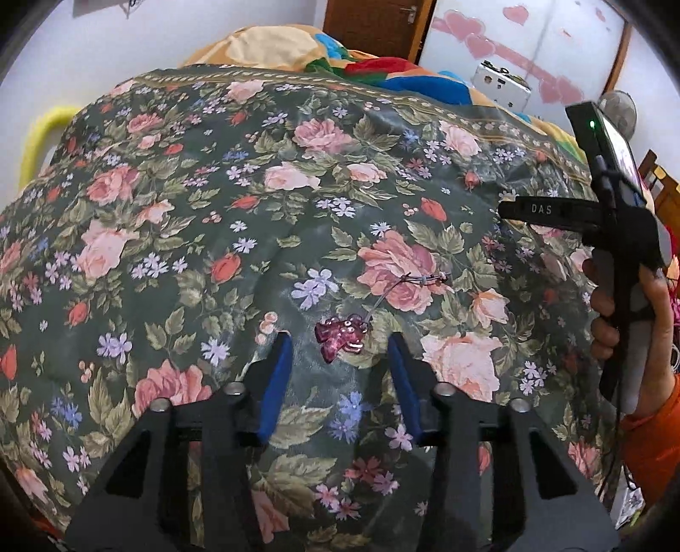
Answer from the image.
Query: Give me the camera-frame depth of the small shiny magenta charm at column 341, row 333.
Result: 13.1 cm
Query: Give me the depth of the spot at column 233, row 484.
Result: 4.2 cm
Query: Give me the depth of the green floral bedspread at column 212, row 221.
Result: 16.8 cm
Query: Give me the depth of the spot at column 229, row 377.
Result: 11.0 cm
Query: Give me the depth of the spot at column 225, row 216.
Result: 17.2 cm
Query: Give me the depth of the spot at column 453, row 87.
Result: 27.8 cm
